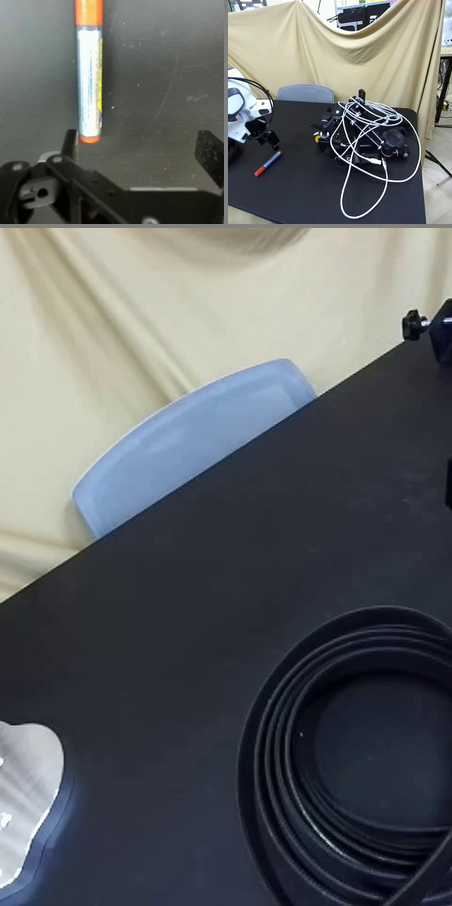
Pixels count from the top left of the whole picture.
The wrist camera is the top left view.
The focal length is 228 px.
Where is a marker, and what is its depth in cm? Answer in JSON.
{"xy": [89, 84], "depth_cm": 16.9}
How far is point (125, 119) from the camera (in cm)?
20.0
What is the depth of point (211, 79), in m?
0.184
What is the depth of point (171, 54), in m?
0.175
